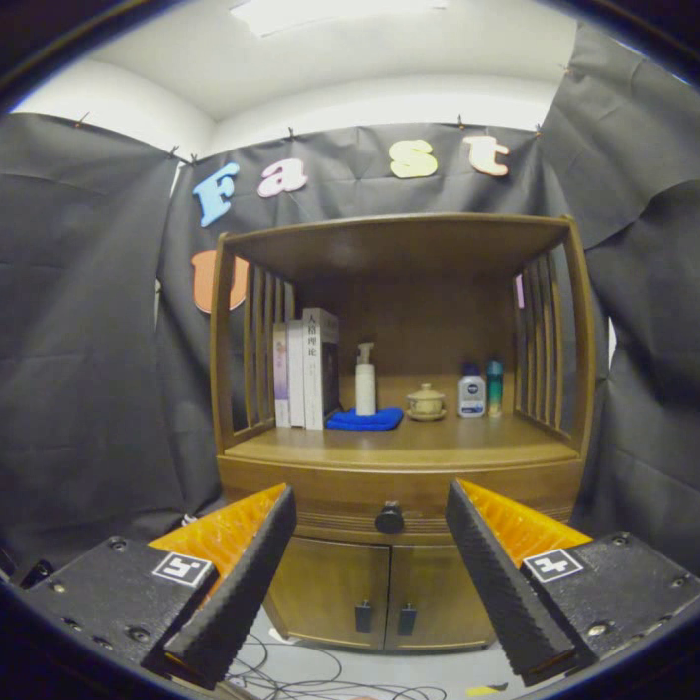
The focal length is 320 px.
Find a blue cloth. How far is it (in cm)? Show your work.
Pixel: (347, 422)
Edges: (329, 419), (401, 419)
Size in pixels = 401 - 329 = 72 px
Actual size ≈ 14.4 cm
Depth = focal length * actual size / size in pixels = 320 * 14.4 / 72 = 64.0 cm
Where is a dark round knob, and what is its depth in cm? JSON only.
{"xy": [390, 523], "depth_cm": 35.3}
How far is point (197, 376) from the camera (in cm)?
112.3
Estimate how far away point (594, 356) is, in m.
0.349
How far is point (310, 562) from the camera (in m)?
0.404
